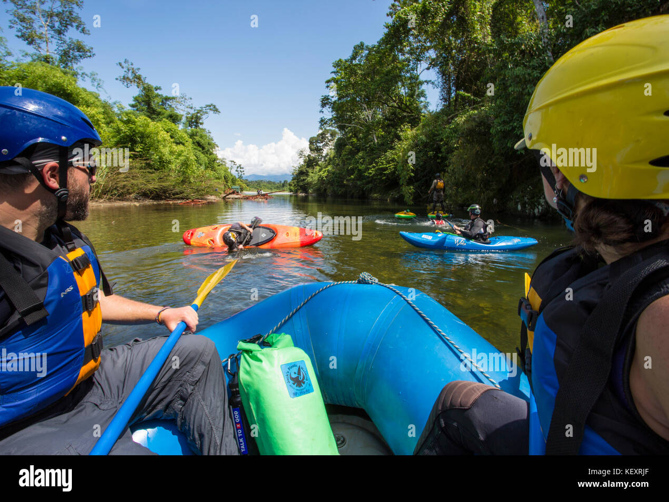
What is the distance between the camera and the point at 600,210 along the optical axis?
3.09 feet

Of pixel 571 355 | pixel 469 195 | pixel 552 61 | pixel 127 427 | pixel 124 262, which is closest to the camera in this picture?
pixel 571 355

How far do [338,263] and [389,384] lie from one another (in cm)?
551

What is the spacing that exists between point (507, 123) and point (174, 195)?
79.0 ft

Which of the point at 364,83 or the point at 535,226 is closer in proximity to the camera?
the point at 535,226

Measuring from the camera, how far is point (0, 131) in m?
1.37

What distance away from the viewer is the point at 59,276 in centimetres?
149

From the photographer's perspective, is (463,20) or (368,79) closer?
(463,20)

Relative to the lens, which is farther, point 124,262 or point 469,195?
point 469,195

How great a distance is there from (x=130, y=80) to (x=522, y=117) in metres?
46.8

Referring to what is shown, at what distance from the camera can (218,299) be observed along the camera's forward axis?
17.8 ft

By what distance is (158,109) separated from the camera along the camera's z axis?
41.4 meters

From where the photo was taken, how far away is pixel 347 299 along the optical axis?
8.59ft

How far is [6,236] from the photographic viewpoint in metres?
1.34

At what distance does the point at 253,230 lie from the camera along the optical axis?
889 cm

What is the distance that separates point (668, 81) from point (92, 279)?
7.78 ft

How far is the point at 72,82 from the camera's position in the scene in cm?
2739

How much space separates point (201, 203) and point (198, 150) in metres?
18.7

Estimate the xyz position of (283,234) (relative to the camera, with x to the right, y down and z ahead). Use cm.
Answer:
(-141, -45, 913)

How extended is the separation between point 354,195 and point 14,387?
3681cm

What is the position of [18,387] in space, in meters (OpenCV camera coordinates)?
(-1.23, 0.53, 1.29)

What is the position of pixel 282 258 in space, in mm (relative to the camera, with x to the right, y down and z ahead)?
(-1275, 185, 8067)
